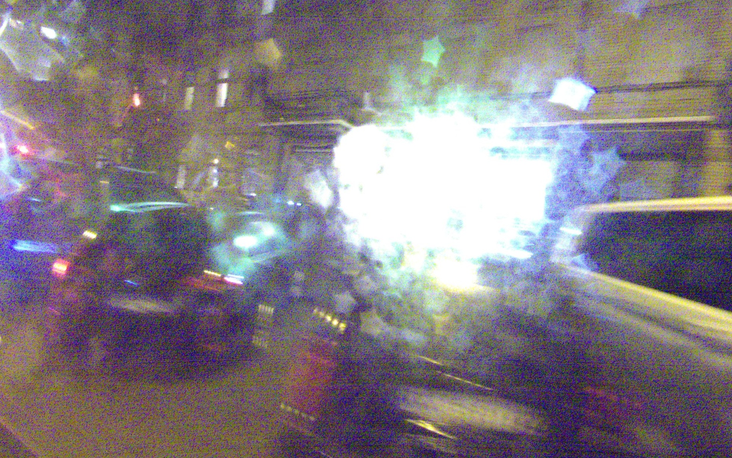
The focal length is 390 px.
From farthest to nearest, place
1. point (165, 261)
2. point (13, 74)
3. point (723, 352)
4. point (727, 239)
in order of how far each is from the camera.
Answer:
1. point (13, 74)
2. point (165, 261)
3. point (727, 239)
4. point (723, 352)

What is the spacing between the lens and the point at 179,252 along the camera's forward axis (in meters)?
3.08

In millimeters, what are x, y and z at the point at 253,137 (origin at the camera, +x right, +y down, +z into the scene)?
(-4635, -3628, 16440)

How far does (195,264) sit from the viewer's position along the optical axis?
338cm

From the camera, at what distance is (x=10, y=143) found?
20.2 metres

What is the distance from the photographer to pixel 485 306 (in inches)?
134

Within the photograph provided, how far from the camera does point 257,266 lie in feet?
13.4

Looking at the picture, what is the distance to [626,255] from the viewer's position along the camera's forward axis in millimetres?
3220

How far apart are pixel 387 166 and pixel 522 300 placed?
471 inches

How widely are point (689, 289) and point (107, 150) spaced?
27176 mm

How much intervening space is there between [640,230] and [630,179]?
25.6 ft

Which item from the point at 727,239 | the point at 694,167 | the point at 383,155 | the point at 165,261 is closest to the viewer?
the point at 727,239

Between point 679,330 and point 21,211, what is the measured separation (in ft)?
22.1

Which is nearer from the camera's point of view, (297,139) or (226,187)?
(297,139)

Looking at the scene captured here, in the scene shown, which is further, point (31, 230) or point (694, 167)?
point (694, 167)

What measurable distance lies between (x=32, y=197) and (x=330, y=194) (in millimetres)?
9879

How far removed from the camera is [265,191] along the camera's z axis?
1595 cm

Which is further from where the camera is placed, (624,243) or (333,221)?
(333,221)

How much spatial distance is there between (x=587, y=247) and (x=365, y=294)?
2.34 m

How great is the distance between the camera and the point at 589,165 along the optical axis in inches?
387

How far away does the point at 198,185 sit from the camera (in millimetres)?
18325

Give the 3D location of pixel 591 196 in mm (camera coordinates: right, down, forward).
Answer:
(5608, -776, 9756)

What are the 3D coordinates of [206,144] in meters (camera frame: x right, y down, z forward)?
(-7.28, -3.67, 18.11)
